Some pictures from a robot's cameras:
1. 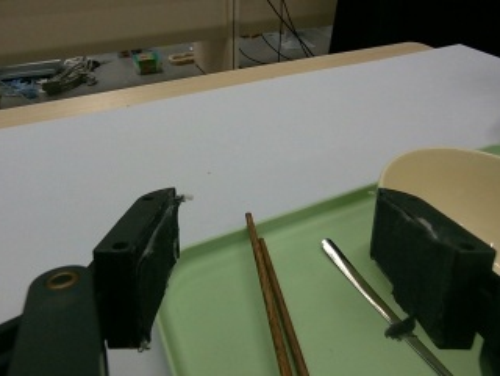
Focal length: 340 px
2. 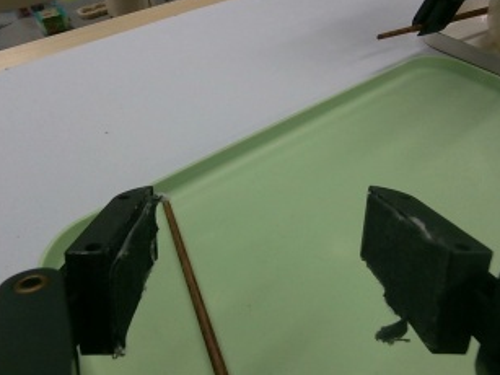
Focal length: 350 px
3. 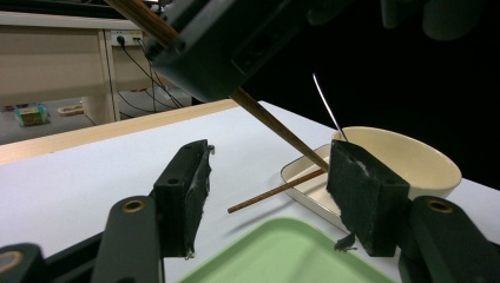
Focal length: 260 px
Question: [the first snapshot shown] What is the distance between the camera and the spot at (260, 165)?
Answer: 12.8 inches

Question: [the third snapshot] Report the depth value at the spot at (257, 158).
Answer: 13.9 inches

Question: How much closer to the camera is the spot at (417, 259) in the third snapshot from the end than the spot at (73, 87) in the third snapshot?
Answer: 49.4 inches

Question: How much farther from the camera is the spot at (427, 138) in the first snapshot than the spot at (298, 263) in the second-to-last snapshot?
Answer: 6.8 inches

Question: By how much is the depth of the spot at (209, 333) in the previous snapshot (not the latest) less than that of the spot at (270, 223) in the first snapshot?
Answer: 3.1 inches

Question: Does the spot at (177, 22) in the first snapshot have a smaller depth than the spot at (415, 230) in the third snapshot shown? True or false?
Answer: false

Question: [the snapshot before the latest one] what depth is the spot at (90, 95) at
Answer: 13.4 inches

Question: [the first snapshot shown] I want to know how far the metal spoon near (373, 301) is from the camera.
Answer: 8.5 inches

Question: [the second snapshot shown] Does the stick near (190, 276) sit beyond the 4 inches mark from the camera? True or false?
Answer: true

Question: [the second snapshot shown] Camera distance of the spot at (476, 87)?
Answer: 11.4 inches

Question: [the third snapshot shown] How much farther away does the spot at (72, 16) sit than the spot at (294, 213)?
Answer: 35.9 inches

